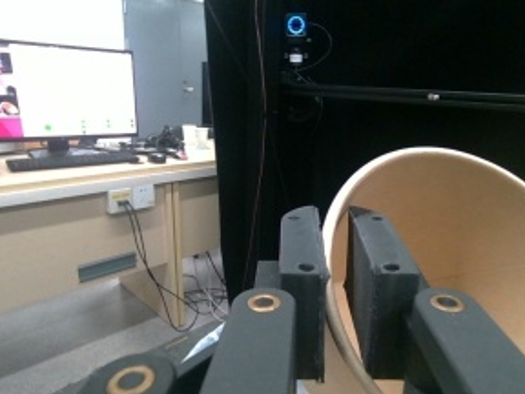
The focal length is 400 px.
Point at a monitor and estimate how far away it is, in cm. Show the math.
Location: (42, 92)
Edges: (35, 138), (45, 44)
Span in the image = √((45 − 35)² + (138 − 44)²) = 95 px
Real span ≈ 35.1 cm
Depth = focal length × real span ÷ span in the image = 400 × 35.1 ÷ 95 = 147.8 cm
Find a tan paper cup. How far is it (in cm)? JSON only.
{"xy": [496, 247], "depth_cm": 17.3}
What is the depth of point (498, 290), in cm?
17.1
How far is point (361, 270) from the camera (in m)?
0.09
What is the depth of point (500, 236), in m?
0.17
